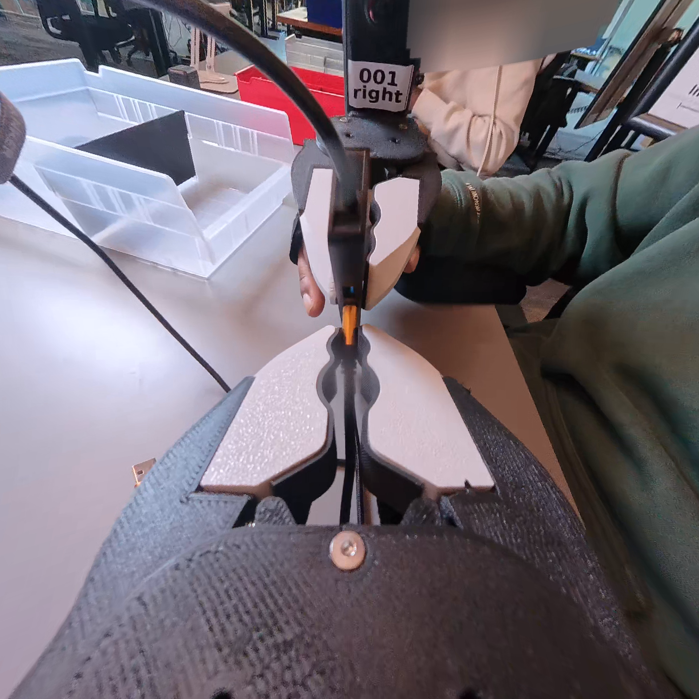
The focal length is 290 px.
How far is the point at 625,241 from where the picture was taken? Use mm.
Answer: 299 mm
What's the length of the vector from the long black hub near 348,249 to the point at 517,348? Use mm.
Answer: 301 mm
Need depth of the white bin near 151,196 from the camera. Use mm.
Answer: 232 mm
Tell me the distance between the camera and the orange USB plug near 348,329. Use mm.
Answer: 131 mm
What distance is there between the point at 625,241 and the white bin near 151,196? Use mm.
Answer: 443 mm
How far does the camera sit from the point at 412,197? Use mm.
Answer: 172 mm
